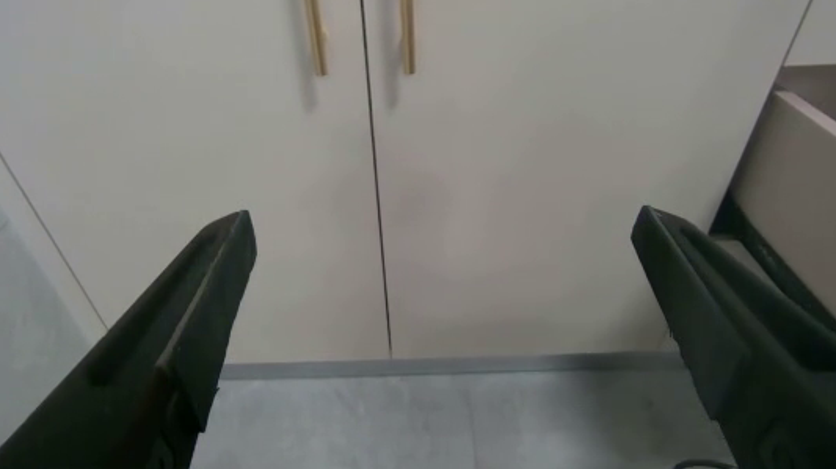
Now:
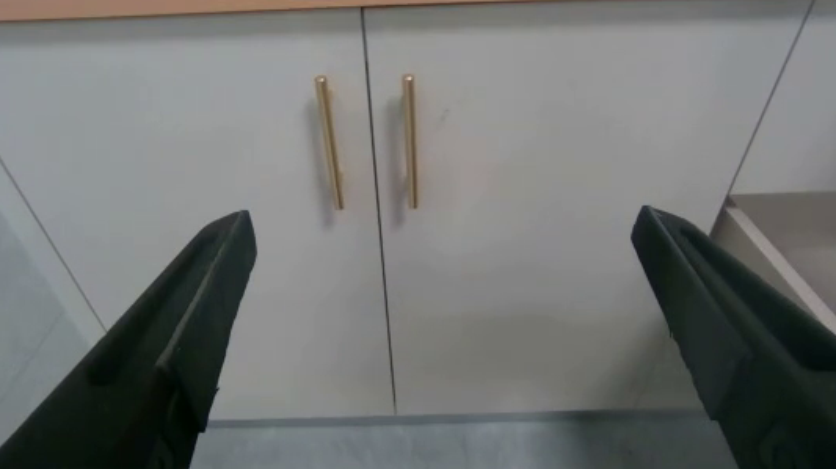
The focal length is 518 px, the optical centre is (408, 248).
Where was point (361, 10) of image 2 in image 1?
out of view
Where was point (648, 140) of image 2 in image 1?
out of view
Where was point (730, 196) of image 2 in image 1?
[779, 80]
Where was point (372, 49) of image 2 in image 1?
out of view
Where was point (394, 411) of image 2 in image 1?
[389, 355]
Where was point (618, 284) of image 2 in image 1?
[645, 190]
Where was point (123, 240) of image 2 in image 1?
[71, 126]
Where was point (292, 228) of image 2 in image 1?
[268, 110]
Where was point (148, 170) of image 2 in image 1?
[94, 27]
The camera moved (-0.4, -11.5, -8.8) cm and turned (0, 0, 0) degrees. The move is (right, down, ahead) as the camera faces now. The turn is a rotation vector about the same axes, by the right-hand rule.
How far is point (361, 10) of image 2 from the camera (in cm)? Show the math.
Same point in image 1: out of view, so can't triangulate
Depth by eye ≈ 45.2 cm
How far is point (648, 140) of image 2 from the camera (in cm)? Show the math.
Same point in image 1: out of view, so can't triangulate
Depth by eye ≈ 54.0 cm
